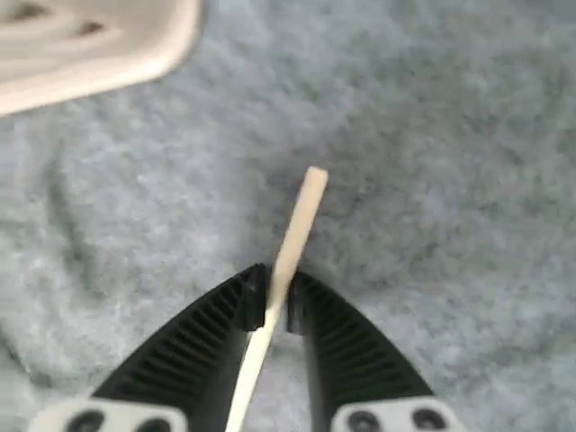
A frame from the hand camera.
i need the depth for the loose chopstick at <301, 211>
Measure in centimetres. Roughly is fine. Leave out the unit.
11
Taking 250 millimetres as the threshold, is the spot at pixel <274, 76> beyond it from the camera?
no
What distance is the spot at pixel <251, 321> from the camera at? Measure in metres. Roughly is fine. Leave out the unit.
0.11
